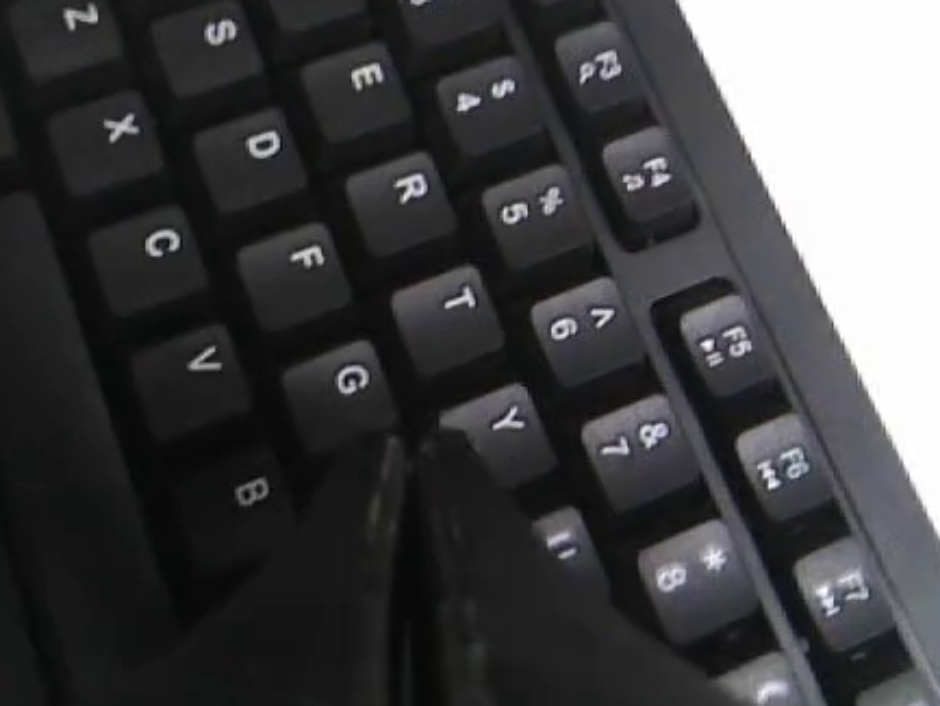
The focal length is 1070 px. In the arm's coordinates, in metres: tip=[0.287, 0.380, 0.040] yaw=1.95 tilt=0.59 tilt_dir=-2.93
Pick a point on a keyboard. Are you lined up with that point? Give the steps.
Keyboard: at (222, 133)
Spot straight below the gripper: (376, 555)
Error right in the picture ~ -0.024 m
Error up in the picture ~ 0.060 m
Picture right, in the arm's axes = (cos(yaw), sin(yaw)) = (cos(1.95), sin(1.95)) = (-0.370, 0.929)
Picture up, in the arm's axes = (-sin(yaw), cos(yaw)) = (-0.929, -0.370)
Move = error right * picture right + error up * picture up = -0.024 * (-0.370, 0.929) + 0.060 * (-0.929, -0.370) = (-0.047, -0.044) m
Goal = tip + move = (0.287, 0.380) + (-0.047, -0.044) = (0.240, 0.336) m
Length of the move = sqrt((-0.047)**2 + (-0.044)**2) = 0.064 m
Lined up (within 0.02 m)? 0.064 >= 0.02, so no
